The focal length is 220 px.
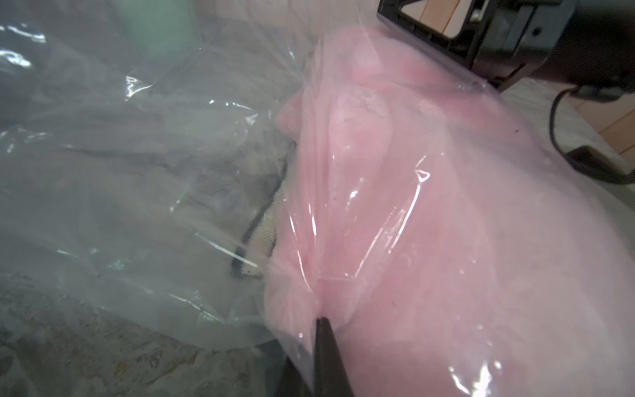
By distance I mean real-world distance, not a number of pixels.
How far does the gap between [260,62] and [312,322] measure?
0.367m

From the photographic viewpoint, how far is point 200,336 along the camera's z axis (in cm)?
16.6

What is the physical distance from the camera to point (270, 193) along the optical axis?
0.764 feet

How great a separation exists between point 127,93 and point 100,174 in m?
0.112

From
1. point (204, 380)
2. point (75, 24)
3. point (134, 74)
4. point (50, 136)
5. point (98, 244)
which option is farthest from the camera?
point (75, 24)

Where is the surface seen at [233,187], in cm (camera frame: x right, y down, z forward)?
(-8.1, -1.5, 22.9)

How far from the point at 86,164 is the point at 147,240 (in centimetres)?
10.3

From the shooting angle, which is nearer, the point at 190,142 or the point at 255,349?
the point at 255,349

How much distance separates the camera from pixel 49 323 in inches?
6.16

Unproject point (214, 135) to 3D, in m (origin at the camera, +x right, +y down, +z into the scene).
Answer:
(-0.112, -0.072, 0.256)

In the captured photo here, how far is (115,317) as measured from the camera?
164mm

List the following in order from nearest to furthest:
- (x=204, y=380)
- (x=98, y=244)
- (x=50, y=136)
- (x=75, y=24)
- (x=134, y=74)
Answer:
(x=204, y=380) → (x=98, y=244) → (x=50, y=136) → (x=134, y=74) → (x=75, y=24)

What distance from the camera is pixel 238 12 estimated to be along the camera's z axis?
0.422 meters

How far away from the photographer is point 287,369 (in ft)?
0.210

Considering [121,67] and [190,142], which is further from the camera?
[121,67]

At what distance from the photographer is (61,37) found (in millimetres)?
300

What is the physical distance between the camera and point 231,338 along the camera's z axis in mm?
168

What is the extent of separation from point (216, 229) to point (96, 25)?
1.221 ft

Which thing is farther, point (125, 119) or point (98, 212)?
point (125, 119)

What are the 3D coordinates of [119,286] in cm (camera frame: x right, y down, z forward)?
(-15.0, 6.1, 17.3)

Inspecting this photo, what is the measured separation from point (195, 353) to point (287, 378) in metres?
0.137

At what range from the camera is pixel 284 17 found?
0.435 m

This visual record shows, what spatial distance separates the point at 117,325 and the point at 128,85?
0.850ft
